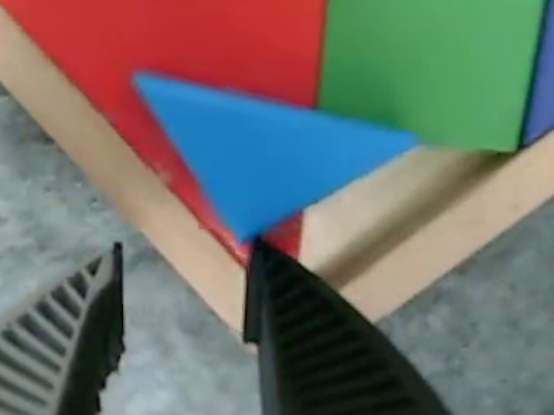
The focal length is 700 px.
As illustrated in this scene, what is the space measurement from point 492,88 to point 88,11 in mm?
67

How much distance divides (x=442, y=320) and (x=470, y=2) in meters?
0.060

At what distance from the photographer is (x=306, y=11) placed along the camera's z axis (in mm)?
113

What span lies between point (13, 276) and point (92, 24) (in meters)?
0.053

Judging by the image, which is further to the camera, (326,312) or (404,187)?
(404,187)

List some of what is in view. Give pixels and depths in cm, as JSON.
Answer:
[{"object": "light blue triangle", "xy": [262, 156], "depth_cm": 11.8}]

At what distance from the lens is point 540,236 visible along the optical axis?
5.32 inches

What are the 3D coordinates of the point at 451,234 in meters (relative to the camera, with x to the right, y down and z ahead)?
(0.030, 0.005, 0.127)

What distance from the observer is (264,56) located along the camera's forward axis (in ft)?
0.377

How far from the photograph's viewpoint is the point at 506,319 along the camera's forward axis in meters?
0.141

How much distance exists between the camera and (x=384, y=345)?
0.330 feet

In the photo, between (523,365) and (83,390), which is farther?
(523,365)

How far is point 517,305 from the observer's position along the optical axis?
0.459 ft

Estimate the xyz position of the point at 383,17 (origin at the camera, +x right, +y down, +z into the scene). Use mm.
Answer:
(17, -31, 115)

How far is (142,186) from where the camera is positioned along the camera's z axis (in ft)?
0.403

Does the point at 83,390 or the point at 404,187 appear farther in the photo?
the point at 404,187

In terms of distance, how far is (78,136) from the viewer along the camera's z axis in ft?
0.391

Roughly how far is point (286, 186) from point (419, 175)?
0.080ft
